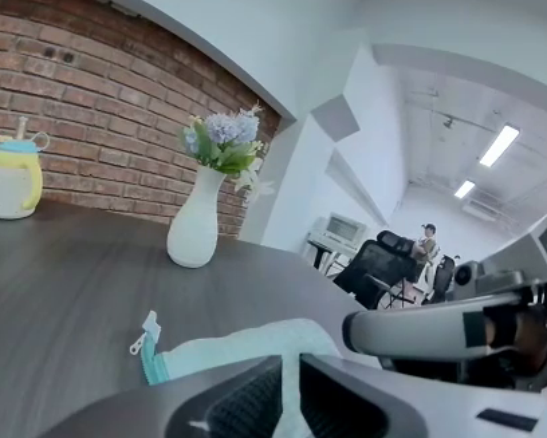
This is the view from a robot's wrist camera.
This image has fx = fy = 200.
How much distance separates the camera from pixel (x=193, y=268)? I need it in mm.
402 millimetres or so.
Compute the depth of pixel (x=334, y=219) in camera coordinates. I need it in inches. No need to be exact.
About 84 inches.
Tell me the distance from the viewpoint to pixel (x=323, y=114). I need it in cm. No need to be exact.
Looks like 117 centimetres.
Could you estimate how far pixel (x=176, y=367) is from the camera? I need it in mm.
Estimated at 152 millimetres.
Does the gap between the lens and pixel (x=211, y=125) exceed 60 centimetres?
No
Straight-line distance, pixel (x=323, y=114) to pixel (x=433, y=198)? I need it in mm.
Straight line: 4925 millimetres.
